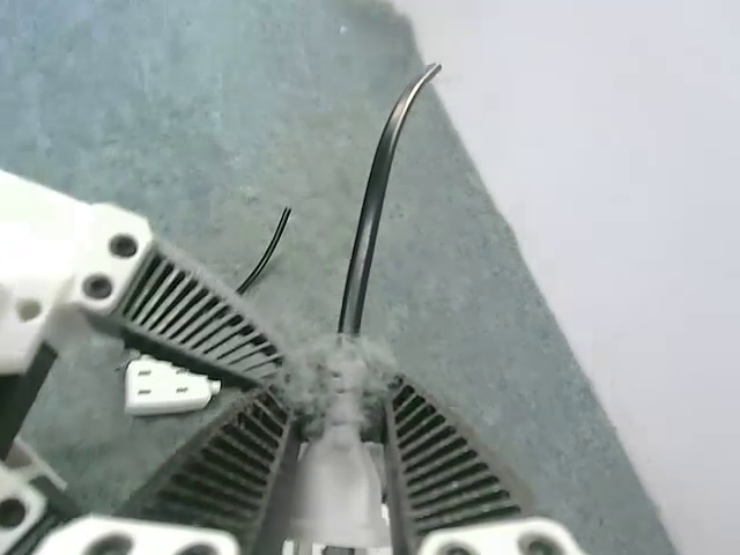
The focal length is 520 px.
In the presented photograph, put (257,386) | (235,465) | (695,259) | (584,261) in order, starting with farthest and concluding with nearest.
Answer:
(584,261) → (695,259) → (257,386) → (235,465)

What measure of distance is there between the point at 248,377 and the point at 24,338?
1.97 inches

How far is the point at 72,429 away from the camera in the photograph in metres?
0.31

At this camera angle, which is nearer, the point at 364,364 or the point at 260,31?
the point at 364,364

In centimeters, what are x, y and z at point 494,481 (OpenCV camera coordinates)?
(1.9, 3.5, 9.0)

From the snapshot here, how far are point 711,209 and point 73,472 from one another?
494 millimetres

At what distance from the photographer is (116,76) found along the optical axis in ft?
1.47

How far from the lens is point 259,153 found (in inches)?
18.86

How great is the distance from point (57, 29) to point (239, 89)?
6.14 inches

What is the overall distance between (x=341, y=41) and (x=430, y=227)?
265mm

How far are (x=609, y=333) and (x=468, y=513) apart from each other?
480 millimetres

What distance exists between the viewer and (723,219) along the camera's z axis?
0.42m

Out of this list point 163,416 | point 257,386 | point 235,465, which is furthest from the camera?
point 163,416

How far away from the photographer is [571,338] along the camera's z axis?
0.55 meters

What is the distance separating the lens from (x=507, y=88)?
1.898 ft

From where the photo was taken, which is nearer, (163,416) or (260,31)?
(163,416)

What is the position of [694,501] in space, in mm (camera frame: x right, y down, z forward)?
(280, 199, 466)

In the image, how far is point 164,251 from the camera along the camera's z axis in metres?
0.13

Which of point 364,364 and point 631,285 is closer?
point 364,364

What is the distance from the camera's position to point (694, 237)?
443 millimetres

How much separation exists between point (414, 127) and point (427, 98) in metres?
0.07

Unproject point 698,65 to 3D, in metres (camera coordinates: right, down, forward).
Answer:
(0.258, -0.173, 0.423)

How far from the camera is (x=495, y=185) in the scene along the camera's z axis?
60.7cm
